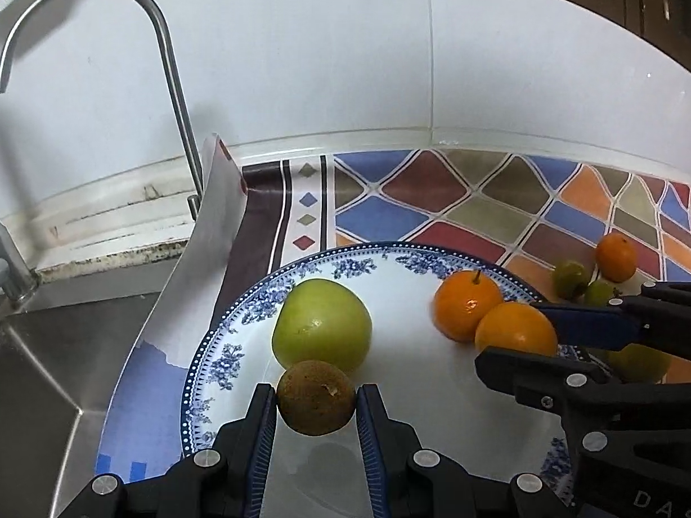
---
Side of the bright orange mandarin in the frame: right.
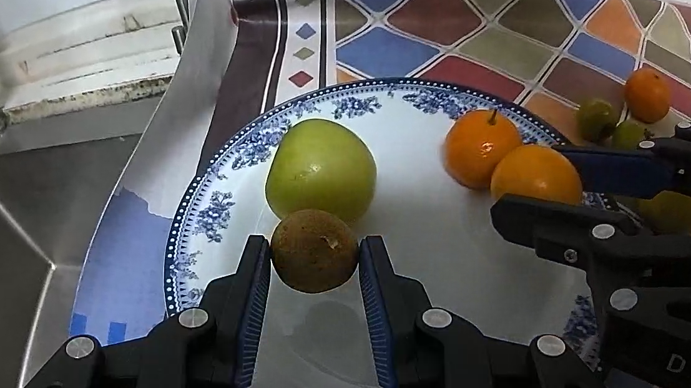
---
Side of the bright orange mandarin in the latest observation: right.
